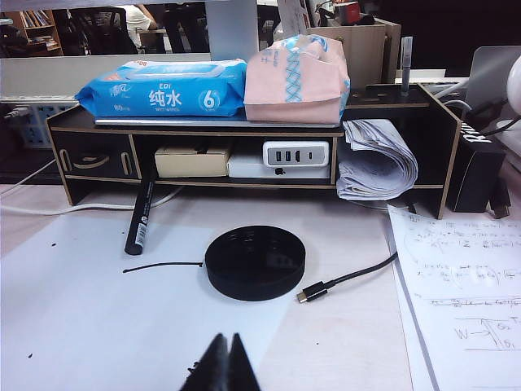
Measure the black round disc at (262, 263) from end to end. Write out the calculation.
Real span ≈ 9.6 cm
Edge pixels: (205, 263), (304, 263)
Span in pixels = 304 - 205 = 99 px
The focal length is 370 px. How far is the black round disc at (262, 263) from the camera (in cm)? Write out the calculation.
Depth = focal length * real span / span in pixels = 370 * 9.6 / 99 = 35.9 cm
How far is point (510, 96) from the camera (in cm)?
50.2
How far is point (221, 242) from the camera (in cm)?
38.9
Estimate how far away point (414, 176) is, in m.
0.386
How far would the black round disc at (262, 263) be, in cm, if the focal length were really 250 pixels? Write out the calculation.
Depth = focal length * real span / span in pixels = 250 * 9.6 / 99 = 24.2 cm
